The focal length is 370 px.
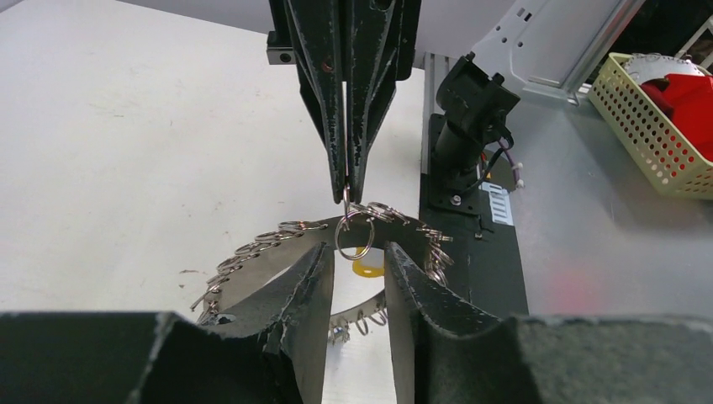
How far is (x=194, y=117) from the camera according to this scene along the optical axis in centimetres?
51.0

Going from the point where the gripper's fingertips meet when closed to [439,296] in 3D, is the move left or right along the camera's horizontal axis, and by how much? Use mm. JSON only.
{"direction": "right", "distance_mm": 21}

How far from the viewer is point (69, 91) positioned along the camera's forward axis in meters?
0.51

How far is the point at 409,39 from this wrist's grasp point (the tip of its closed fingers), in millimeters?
115

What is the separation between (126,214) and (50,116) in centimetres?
20.4

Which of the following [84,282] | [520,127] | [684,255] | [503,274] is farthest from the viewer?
[520,127]

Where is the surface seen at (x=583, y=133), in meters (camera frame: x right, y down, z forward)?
(0.405, -0.129, 0.659)

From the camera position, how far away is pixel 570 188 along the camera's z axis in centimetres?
55.6

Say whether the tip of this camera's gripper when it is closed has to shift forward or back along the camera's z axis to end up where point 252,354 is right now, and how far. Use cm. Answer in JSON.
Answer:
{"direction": "back", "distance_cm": 10.2}

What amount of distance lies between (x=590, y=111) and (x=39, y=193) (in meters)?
0.88

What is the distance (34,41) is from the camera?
0.56m

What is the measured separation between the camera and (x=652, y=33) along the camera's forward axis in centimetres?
154.3

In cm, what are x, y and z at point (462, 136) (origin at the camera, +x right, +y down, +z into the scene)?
(13.1, -8.7, 47.0)

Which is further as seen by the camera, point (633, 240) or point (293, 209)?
point (633, 240)

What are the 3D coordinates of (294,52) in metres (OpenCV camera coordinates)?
(-0.034, -0.078, 0.189)

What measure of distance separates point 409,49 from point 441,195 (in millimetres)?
309

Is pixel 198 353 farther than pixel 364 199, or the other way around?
pixel 364 199

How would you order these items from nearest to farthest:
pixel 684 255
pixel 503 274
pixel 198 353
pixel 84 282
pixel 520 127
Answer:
pixel 198 353 < pixel 84 282 < pixel 503 274 < pixel 684 255 < pixel 520 127

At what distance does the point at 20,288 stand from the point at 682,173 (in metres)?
0.83

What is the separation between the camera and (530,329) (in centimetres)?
3.3

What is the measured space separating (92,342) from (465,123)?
1.468 feet

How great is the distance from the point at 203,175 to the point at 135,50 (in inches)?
11.94

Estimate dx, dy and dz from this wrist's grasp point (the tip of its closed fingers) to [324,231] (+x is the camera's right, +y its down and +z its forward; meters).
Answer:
(-0.016, -0.005, 0.029)

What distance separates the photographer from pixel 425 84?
2.164 ft

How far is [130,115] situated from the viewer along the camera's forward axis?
19.38 inches

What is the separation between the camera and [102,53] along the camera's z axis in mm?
569

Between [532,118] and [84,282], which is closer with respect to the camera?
[84,282]
